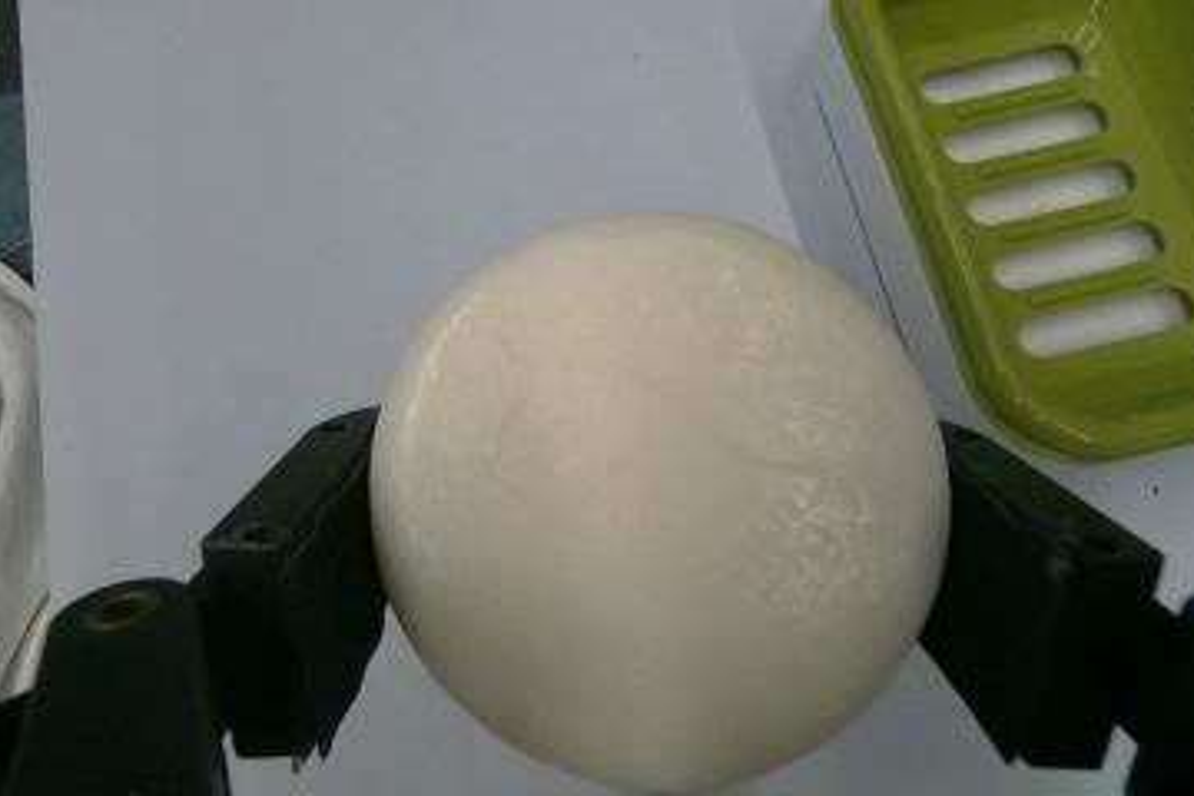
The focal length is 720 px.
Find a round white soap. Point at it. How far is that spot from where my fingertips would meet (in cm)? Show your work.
Where the fingertips would meet: at (623, 439), depth ≈ 11.2 cm
Round white soap: at (661, 475), depth ≈ 7.1 cm
Forward = object depth − fingertip depth = 7.1 − 11.2 = -4.1 cm
Right of the fingertips ≈ 0.1 cm
Down from the fingertips ≈ 0.1 cm
Straight-line distance = √(forward² + right² + down²) = √((-4.1)² + 0.1² + 0.1²) = 4.1 cm
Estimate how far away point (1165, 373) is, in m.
0.162
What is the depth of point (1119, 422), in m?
0.136
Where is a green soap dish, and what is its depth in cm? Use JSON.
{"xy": [1072, 111], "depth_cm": 18.2}
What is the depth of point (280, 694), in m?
0.068
